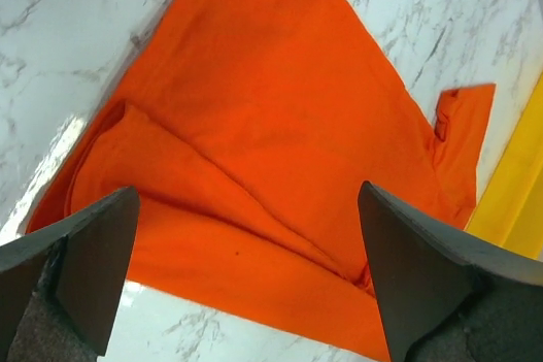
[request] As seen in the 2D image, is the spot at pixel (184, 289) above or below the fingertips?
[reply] Below.
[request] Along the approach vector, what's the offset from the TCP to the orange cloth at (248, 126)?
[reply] 140 mm.
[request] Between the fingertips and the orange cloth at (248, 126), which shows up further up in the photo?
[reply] The orange cloth at (248, 126).
